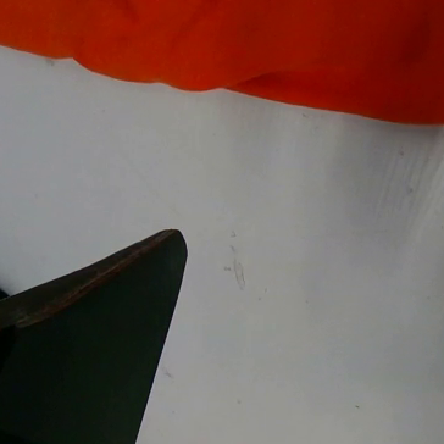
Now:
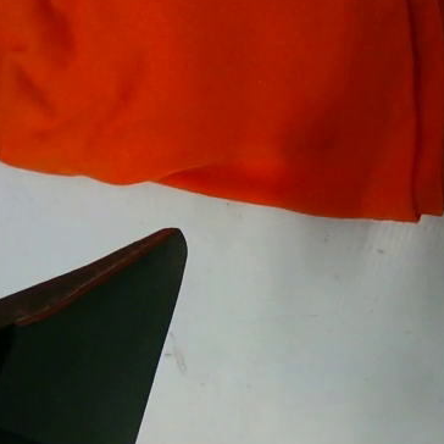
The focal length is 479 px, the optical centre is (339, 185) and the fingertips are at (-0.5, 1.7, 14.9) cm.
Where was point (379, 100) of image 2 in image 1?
out of view
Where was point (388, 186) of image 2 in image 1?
out of view
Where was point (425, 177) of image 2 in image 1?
out of view
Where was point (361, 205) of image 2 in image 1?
out of view
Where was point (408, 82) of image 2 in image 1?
out of view
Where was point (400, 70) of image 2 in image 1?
out of view
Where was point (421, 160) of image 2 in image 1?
out of view
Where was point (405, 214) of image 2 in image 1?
out of view
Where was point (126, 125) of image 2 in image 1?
[207, 29]
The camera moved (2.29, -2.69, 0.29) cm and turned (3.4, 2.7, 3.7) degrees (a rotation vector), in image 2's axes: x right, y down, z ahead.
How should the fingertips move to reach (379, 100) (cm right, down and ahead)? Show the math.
In image 1: out of view, so can't triangulate
Estimated depth ≈ 17.0 cm
Right of the camera = (x - centre x) · depth / focal length = (379 - 339) · 17.0 / 479 = 1.4 cm
Down from the camera = (y - centre y) · depth / focal length = (100 - 185) · 17.0 / 479 = -3.0 cm
From the fingertips = (right, down, depth) - fingertips = (1.4, -3.0, 17.0) - (-0.5, 1.7, 14.9) = (1.9, -4.7, 2.1) cm
Between the fingers? no
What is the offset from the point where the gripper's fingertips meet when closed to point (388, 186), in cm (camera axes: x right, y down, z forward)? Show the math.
In image 1: out of view, so can't triangulate
Estimated depth ≈ 17.8 cm
Right of the camera = (x - centre x) · depth / focal length = (388 - 339) · 17.8 / 479 = 1.8 cm
Down from the camera = (y - centre y) · depth / focal length = (186 - 185) · 17.8 / 479 = 0.0 cm
From the fingertips = (right, down, depth) - fingertips = (1.8, 0.0, 17.8) - (-0.5, 1.7, 14.9) = (2.3, -1.7, 2.9) cm
Between the fingers? no
